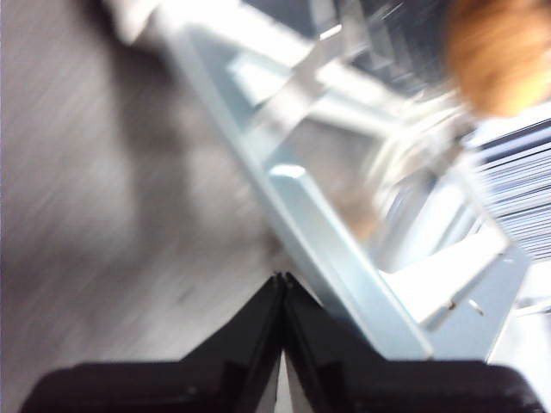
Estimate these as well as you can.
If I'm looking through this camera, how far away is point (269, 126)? 5.2 in
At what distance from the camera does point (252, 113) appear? 5.2 in
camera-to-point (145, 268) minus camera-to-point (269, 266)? -2.6 in
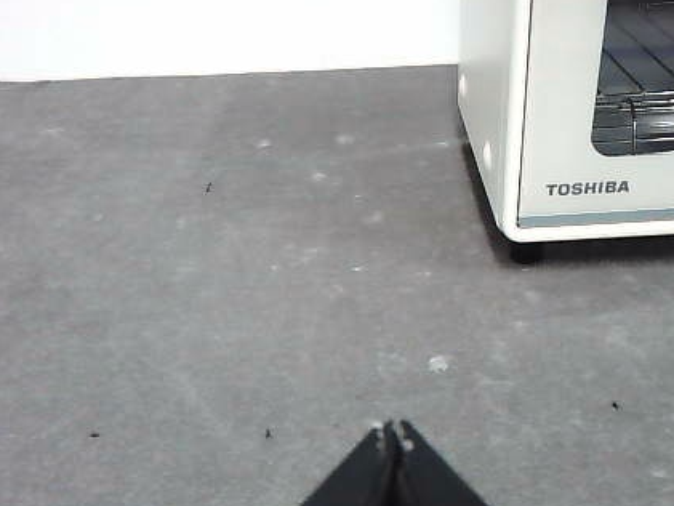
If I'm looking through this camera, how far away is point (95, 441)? 12.2 in
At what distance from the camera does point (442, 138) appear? 22.5 in
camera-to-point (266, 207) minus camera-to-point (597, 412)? 7.7 in
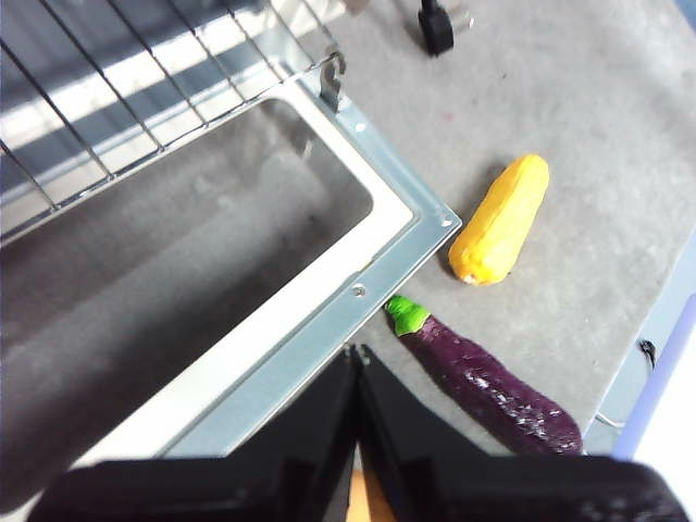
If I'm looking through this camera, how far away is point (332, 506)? 3.5 in
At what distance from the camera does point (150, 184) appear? 11.1 in
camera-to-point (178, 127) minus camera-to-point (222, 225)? -1.6 in
